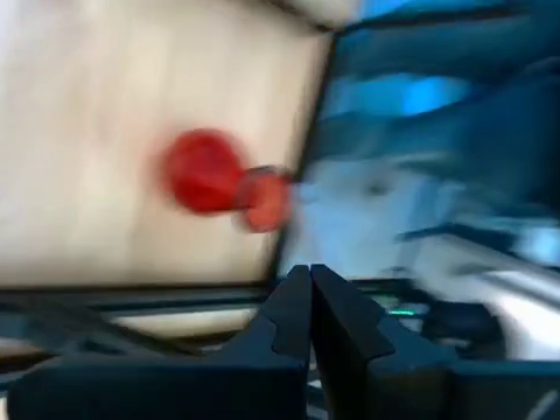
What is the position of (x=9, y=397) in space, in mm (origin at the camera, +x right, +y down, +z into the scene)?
(-26, 18, 35)

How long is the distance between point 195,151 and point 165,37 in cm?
8.7

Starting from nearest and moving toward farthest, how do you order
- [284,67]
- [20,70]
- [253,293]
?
[20,70], [284,67], [253,293]

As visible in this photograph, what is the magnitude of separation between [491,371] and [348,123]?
397mm

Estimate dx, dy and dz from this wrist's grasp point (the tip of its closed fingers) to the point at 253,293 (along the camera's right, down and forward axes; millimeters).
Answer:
(-36, 69, 293)

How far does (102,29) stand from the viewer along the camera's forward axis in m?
0.257

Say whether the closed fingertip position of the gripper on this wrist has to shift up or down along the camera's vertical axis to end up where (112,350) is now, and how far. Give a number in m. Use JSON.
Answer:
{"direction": "down", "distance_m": 0.077}

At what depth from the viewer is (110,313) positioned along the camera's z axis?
0.301m

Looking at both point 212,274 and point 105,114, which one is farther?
point 212,274

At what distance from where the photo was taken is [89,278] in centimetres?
30.0

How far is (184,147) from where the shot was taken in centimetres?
30.4

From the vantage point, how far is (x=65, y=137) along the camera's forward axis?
262mm

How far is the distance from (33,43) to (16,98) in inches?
1.43

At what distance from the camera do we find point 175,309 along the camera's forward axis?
0.341 meters

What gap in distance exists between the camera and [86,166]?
27.6 cm

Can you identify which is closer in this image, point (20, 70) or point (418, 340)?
point (418, 340)

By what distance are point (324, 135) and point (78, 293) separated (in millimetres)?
282

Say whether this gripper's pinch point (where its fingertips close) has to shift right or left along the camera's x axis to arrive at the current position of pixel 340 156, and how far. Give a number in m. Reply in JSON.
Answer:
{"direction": "right", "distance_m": 0.058}

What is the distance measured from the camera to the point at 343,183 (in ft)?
1.395

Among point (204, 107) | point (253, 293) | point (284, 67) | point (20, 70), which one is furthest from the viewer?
point (253, 293)

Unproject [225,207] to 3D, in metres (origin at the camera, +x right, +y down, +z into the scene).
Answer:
(-0.044, -0.002, 0.307)

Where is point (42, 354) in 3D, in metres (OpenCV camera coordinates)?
(-0.178, 0.108, 0.275)

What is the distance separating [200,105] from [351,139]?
0.574 feet

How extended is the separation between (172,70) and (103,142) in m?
0.078

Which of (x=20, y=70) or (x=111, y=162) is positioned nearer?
(x=20, y=70)

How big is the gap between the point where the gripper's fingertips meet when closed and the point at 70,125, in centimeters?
23.2

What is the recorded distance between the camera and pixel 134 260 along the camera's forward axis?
322 mm
